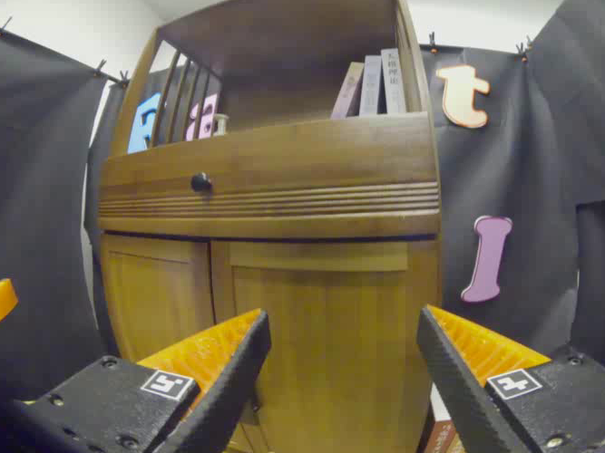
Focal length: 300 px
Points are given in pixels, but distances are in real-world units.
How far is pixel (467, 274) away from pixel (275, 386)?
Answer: 628 millimeters.
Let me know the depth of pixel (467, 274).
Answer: 708 millimeters.
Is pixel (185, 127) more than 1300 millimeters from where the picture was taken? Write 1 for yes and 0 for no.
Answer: 0
